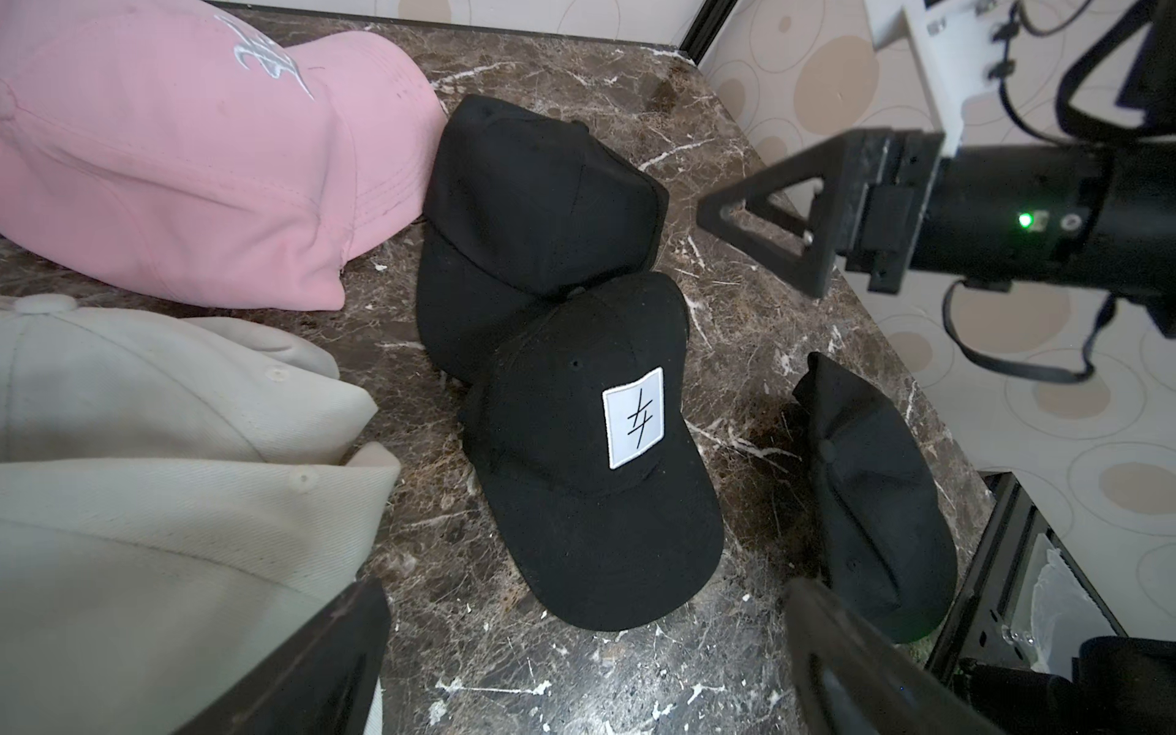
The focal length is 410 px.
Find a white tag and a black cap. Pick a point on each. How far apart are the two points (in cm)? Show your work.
White tag: pixel (634, 404), depth ≈ 25.3 cm
Black cap: pixel (582, 450), depth ≈ 24.4 cm
Difference across the image ≈ 4.1 cm
Depth difference = 25.3 - 24.4 = 0.9 cm
Straight-line distance = sqrt(difference across the image^2 + depth difference^2) = sqrt(4.1^2 + 0.9^2) = 4.2 cm
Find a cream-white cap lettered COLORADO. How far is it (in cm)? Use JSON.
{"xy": [116, 381], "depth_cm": 14.3}
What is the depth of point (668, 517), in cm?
29.8
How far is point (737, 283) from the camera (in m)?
0.450
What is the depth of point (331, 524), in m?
0.132
